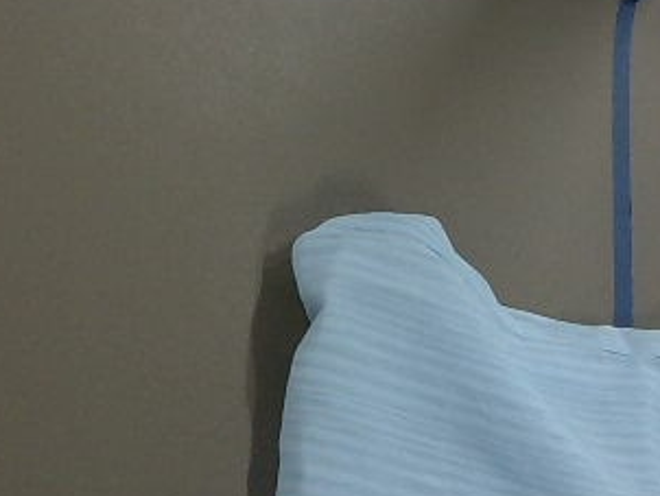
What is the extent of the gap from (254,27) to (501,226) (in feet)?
0.407

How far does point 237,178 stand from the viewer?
1.134ft

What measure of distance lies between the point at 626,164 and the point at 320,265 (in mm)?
177

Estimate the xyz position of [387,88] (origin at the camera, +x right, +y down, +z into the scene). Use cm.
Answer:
(2.2, -6.1, 38.9)

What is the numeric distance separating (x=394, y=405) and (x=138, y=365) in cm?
8.5

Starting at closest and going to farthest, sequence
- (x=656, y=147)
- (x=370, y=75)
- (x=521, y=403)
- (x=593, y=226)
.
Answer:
(x=521, y=403), (x=370, y=75), (x=593, y=226), (x=656, y=147)

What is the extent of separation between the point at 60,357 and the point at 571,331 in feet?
0.654

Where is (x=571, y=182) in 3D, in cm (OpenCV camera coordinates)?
(9.9, -2.7, 42.8)

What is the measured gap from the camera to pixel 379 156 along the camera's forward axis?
38.0 cm

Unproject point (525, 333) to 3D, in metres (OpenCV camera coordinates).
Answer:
(0.072, 0.031, 0.387)

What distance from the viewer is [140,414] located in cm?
30.8

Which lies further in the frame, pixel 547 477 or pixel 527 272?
pixel 527 272

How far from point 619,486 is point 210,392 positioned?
15.6 centimetres

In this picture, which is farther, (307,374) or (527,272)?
(527,272)

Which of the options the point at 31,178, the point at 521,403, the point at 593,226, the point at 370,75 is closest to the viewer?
the point at 31,178

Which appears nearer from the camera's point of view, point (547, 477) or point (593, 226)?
point (547, 477)

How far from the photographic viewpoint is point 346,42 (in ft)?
1.261

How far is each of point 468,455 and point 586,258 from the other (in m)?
0.114

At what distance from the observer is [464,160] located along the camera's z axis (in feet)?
1.314

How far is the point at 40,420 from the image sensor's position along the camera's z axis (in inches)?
11.47

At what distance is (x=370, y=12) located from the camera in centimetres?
39.4

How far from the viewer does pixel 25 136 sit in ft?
1.013

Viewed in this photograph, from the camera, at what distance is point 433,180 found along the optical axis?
0.391m
